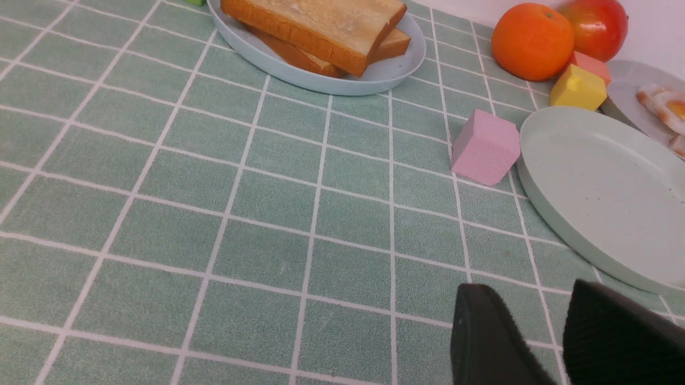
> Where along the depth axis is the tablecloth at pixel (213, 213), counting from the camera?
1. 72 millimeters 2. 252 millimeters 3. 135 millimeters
2. 252 millimeters
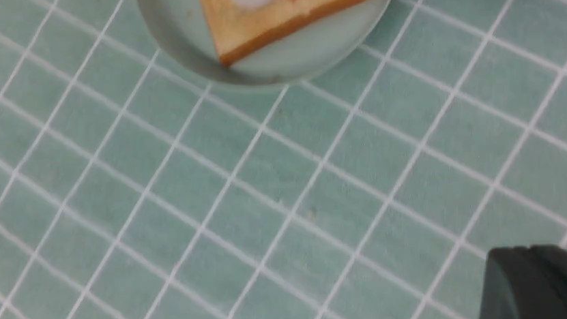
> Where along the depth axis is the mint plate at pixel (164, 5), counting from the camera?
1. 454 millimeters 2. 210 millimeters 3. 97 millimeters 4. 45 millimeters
1. 454 millimeters
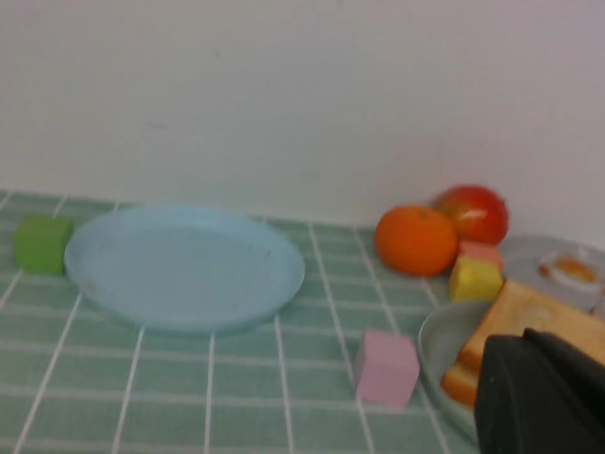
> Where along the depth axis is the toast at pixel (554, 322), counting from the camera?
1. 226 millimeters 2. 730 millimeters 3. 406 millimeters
3. 406 millimeters
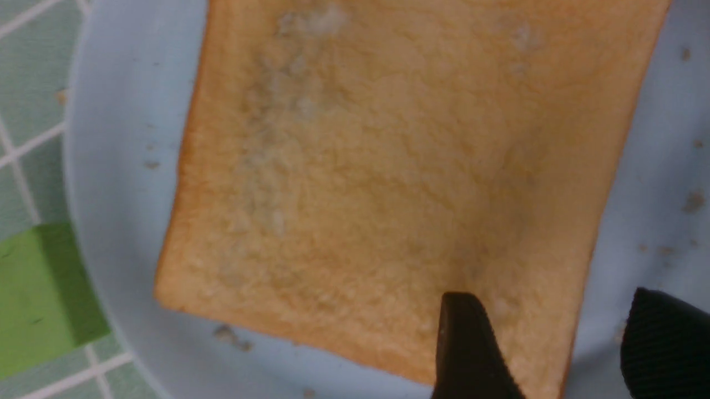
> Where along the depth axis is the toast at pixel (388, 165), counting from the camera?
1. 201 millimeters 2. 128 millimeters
2. 128 millimeters
